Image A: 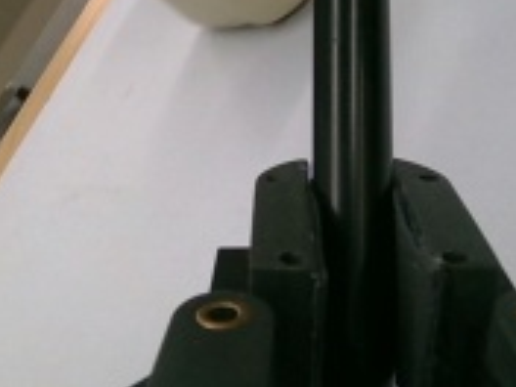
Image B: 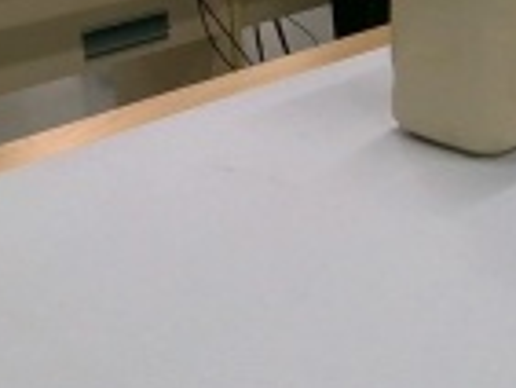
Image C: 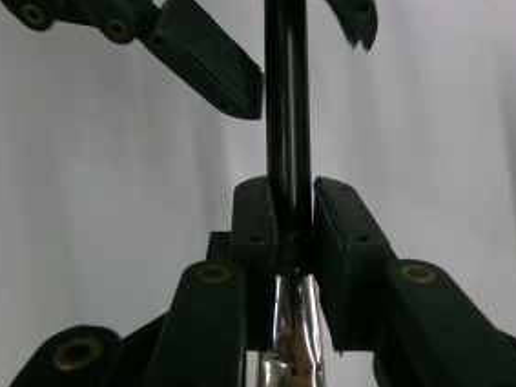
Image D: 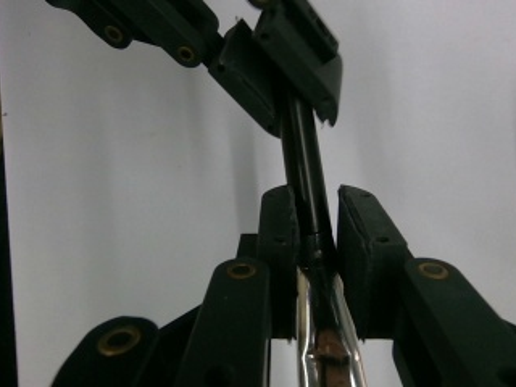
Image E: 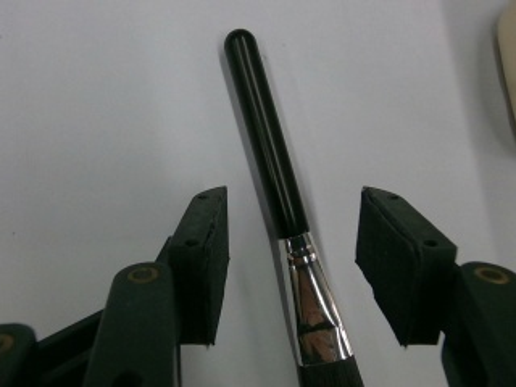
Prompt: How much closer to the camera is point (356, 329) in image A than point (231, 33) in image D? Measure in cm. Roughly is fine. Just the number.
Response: 3

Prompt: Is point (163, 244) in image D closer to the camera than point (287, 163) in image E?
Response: no

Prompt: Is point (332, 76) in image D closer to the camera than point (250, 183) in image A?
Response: yes

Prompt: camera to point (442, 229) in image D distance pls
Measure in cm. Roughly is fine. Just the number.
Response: 19

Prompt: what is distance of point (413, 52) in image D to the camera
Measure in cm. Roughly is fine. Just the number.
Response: 19

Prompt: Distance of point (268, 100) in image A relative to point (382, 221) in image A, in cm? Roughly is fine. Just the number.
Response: 17

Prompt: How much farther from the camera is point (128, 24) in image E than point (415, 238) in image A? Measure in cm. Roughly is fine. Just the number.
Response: 4

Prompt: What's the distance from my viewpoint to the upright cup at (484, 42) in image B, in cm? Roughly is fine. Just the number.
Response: 41

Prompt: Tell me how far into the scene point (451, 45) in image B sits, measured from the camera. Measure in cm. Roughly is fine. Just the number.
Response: 42

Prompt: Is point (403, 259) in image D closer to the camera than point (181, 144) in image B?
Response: yes

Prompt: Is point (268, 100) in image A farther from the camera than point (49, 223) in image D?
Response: yes

